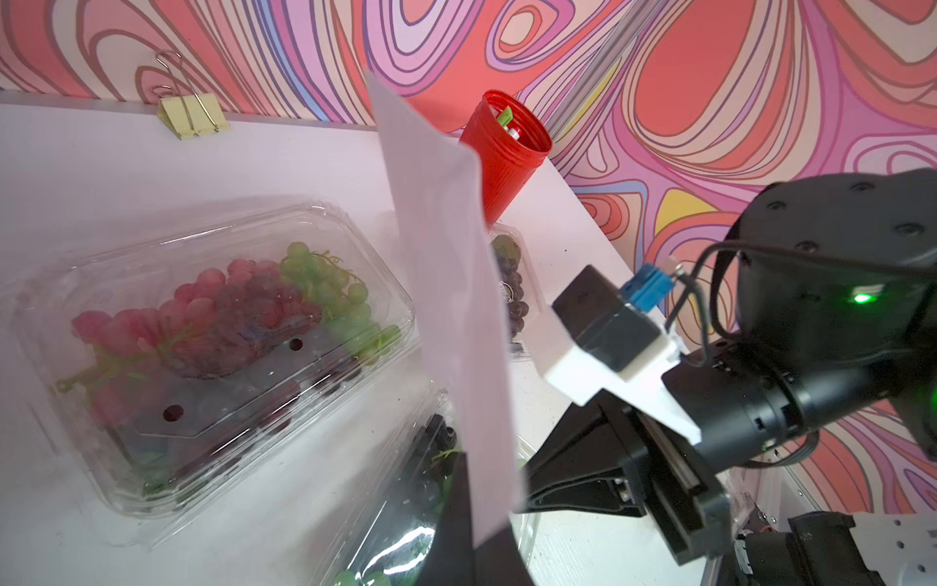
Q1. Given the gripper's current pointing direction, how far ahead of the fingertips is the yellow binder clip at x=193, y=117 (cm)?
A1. about 31.9 centimeters

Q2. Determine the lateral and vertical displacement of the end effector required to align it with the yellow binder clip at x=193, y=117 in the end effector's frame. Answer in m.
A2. 0.291 meters to the left, 0.081 meters up

